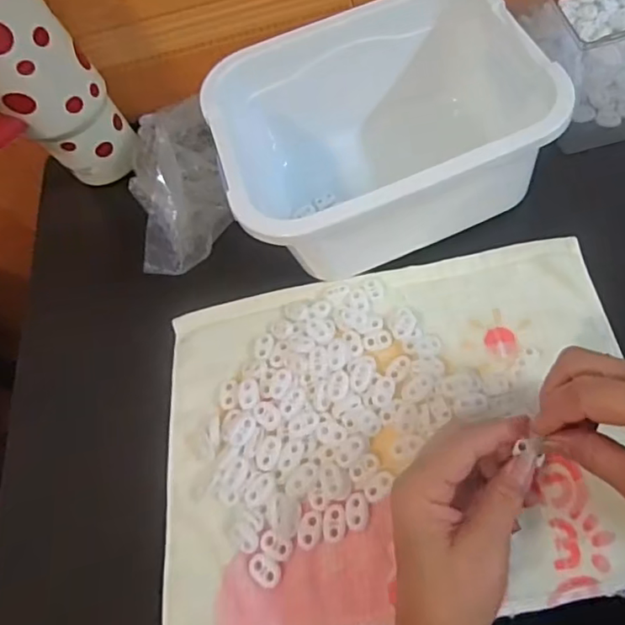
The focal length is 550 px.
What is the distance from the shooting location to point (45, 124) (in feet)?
1.604

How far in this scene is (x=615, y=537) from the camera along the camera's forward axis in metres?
0.341

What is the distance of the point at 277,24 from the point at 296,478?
428 mm

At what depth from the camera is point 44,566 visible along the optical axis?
1234 millimetres

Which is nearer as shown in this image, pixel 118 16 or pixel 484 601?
pixel 484 601

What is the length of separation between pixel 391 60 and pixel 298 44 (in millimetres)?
88

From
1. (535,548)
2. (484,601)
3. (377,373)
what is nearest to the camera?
(484,601)

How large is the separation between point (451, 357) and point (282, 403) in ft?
0.423

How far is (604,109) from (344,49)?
0.247m

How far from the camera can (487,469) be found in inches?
13.54

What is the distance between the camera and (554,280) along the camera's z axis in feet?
1.352

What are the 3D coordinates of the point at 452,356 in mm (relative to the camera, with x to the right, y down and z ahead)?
(107, 32, 410)

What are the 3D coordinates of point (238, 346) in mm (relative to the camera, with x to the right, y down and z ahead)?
(-55, 24, 461)

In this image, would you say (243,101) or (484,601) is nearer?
(484,601)

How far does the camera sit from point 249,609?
389 millimetres

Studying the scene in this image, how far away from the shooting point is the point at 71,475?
1.295 meters

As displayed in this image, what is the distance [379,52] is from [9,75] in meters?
0.296

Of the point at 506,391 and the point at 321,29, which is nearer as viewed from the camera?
the point at 506,391

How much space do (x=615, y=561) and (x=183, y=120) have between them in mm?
446

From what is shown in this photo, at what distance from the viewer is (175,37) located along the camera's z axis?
1.744ft

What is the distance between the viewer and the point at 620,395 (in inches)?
10.63

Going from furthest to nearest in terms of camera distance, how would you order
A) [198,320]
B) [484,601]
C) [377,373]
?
[198,320]
[377,373]
[484,601]

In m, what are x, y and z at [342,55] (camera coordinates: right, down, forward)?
(0.027, -0.229, 0.460)
